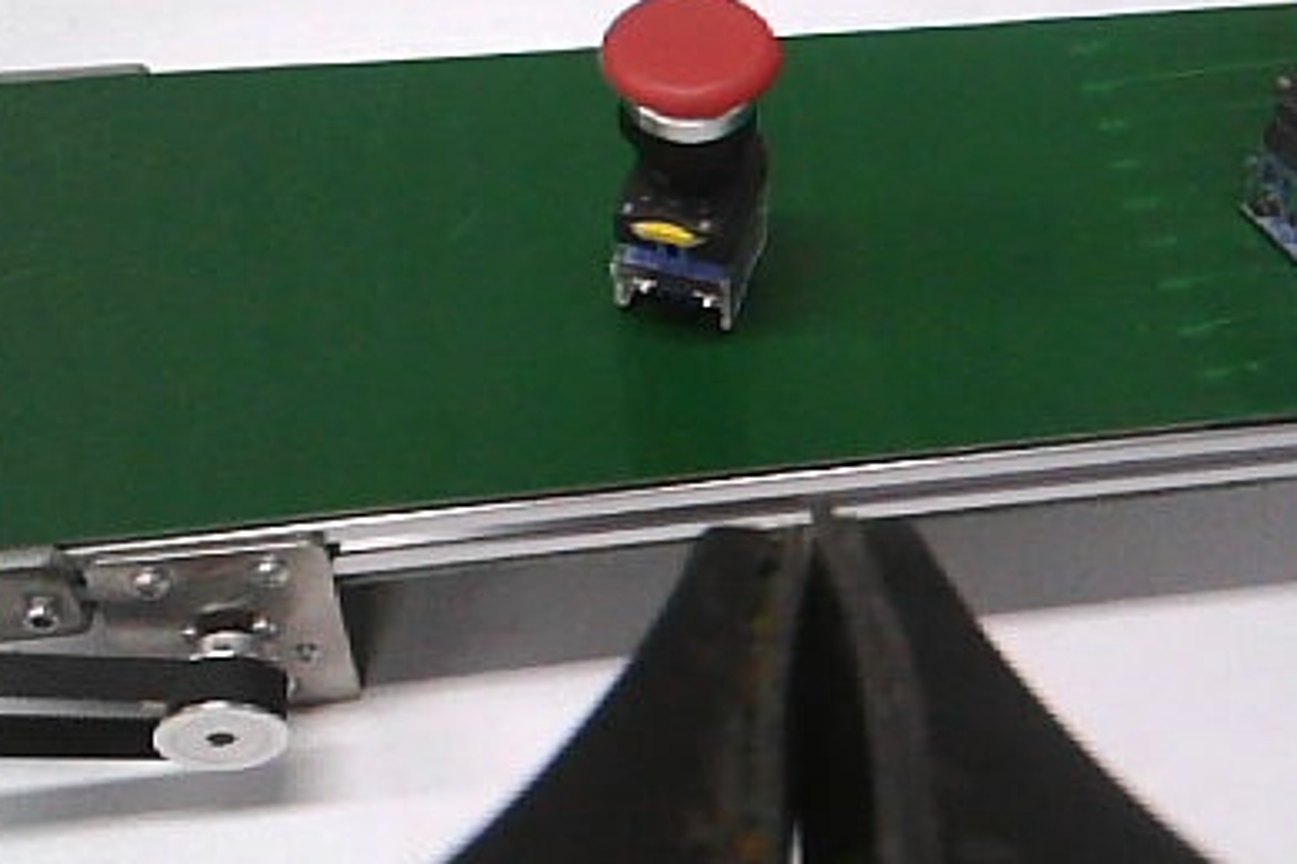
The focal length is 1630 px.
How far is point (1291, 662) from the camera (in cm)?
41.3
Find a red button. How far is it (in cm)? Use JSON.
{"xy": [688, 55], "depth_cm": 34.4}
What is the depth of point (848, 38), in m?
0.465
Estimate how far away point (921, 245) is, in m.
0.411
